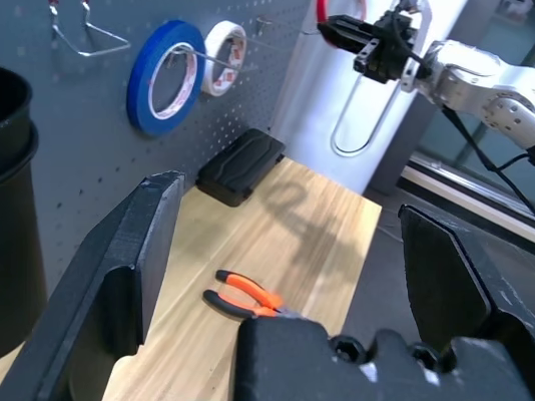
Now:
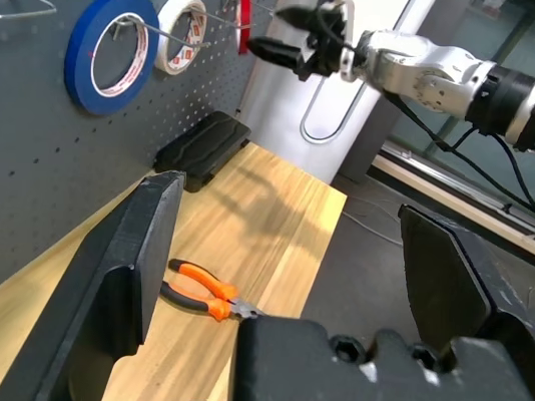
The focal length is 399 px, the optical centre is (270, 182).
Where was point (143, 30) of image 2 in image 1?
[192, 57]
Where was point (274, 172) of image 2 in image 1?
[309, 186]
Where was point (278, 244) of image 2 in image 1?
[316, 256]
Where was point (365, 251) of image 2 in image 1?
[398, 263]
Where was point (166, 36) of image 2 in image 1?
[213, 61]
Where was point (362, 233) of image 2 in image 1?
[394, 245]
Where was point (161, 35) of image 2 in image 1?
[208, 60]
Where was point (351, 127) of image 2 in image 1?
[380, 139]
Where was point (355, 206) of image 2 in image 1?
[386, 218]
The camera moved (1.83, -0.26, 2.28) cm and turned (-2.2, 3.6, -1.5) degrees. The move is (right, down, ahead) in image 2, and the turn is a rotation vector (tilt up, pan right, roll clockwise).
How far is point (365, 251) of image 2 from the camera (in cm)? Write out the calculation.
In image 1: (398, 263)
Lens distortion: small
Corrected for the turn = (398, 263) rotated by (2.2, -3.6, 1.5) degrees = (368, 249)
Parallax in x = 368 - 365 = 3 px, too small to triangulate
Estimated depth ≈ 147.2 cm
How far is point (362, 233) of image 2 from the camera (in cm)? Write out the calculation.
In image 1: (394, 245)
Lens distortion: small
Corrected for the turn = (394, 245) rotated by (2.2, -3.6, 1.5) degrees = (365, 231)
Parallax in x = 365 - 362 = 3 px, too small to triangulate
Estimated depth ≈ 154.9 cm
